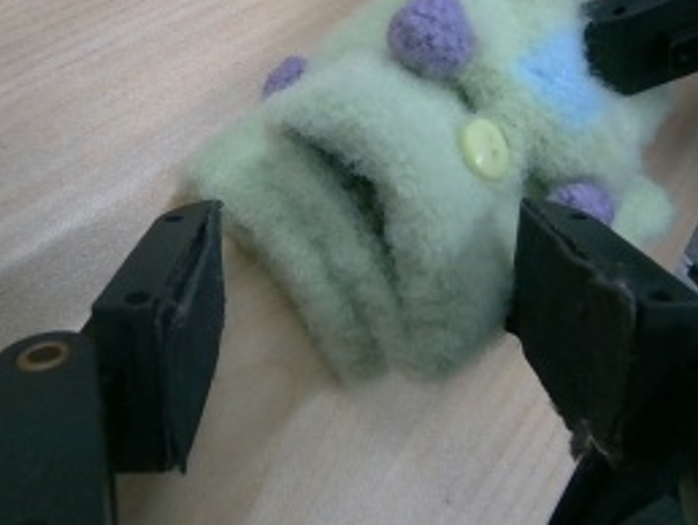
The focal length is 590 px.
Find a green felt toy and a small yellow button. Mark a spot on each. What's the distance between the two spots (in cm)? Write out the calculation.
Green felt toy: at (445, 115), depth ≈ 10.8 cm
Small yellow button: at (485, 152), depth ≈ 10.7 cm
Gap in the image plane ≈ 1.0 cm
Depth gap = 10.8 − 10.7 = 0.1 cm
Distance = √(gap in the image plane² + depth gap²) = √(1.0² + 0.1²) = 1.0 cm
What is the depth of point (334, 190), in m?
0.11
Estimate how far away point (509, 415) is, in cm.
13.2
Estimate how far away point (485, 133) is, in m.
0.11
